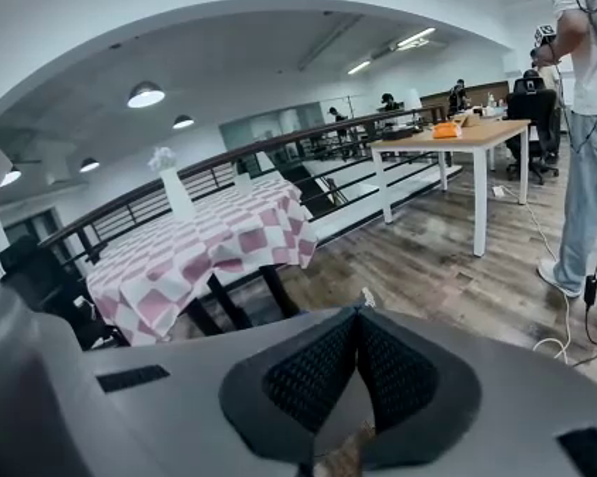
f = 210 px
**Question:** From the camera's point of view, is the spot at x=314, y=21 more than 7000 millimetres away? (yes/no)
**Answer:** no

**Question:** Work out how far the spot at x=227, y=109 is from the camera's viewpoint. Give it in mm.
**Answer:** Approximately 4794 millimetres.

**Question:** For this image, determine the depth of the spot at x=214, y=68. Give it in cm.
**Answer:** Maybe 392.7 centimetres.

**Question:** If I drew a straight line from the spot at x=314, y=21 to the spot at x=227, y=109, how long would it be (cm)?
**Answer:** It comes to 289.8 centimetres.

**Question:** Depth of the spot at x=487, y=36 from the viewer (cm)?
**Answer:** 173.2 centimetres.

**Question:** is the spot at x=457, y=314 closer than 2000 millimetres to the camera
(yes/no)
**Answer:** yes

